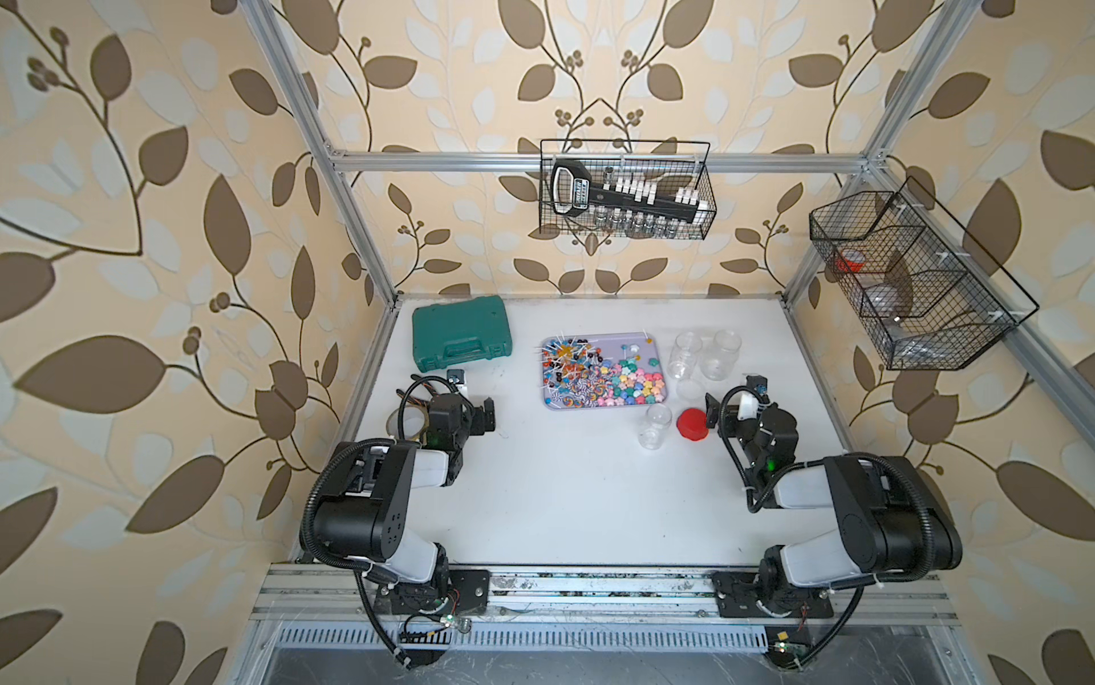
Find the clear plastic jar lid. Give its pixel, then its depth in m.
(688, 390), 1.040 m
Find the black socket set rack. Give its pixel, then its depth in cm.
(572, 190), 87.3 cm
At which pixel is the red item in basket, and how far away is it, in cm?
(854, 266), 83.3 cm
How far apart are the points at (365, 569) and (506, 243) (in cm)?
82.1
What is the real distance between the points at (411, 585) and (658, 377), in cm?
67.3
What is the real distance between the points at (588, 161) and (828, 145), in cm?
52.8
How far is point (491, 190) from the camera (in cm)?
100.1
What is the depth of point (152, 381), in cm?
56.4
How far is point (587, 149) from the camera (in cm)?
92.7
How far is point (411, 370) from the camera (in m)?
1.05
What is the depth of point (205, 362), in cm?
63.5
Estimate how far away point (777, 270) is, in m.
1.19
